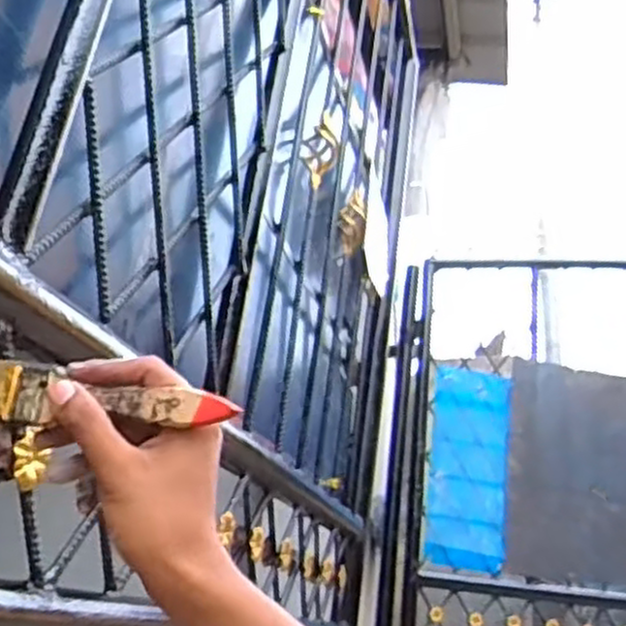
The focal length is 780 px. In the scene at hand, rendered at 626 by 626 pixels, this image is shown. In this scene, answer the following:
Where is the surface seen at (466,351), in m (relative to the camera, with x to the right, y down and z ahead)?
(0.575, 0.142, 2.910)

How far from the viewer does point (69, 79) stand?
0.55 metres

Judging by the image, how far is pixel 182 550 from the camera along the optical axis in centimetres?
40.2

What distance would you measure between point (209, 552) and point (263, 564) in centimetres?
66.1

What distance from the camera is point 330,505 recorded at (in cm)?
132.9

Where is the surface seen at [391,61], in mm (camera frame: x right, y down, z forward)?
(183, -584, 1765)

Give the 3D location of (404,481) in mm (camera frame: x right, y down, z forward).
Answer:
(282, 515, 2422)

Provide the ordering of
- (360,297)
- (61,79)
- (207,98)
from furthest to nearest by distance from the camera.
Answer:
(360,297)
(207,98)
(61,79)

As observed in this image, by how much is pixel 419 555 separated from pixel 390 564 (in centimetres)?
10.6

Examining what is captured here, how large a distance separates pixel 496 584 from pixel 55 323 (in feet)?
6.89

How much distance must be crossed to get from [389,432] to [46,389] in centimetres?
211.0

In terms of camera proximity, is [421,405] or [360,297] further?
[421,405]

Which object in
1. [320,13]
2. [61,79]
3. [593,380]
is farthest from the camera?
[593,380]

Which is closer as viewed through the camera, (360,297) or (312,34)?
(312,34)

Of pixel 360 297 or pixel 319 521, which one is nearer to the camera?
pixel 319 521

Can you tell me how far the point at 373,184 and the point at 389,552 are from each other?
1.29 m

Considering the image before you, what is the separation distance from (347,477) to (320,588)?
239 millimetres

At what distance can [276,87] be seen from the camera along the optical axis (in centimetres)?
101.3

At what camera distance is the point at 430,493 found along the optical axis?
2.40 metres

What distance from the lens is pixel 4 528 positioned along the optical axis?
3.640 ft

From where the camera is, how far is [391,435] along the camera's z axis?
247.7 centimetres

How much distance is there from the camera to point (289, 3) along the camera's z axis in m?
1.05

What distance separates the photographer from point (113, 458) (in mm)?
407
